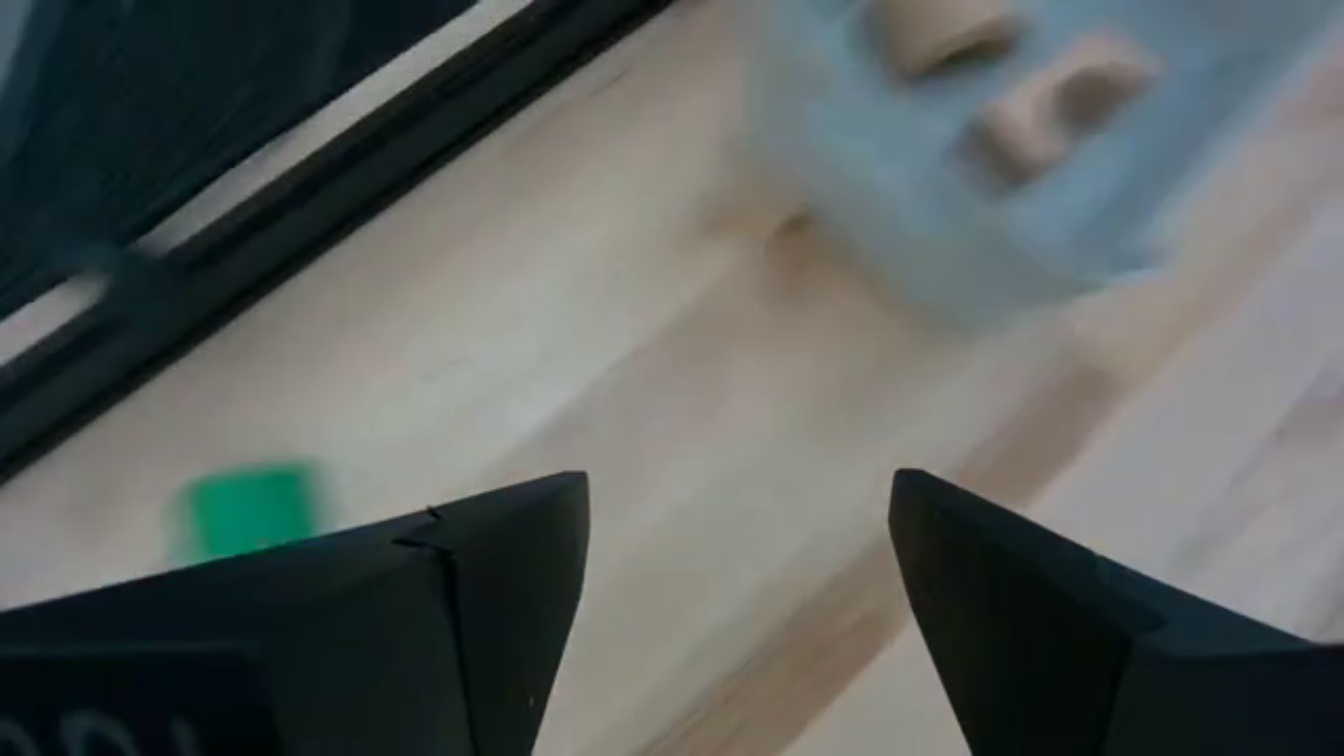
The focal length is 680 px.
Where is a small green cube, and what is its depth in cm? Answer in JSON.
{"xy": [250, 511], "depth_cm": 20.4}
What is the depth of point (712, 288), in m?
0.240
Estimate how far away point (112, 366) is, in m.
0.205
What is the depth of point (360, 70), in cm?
23.7
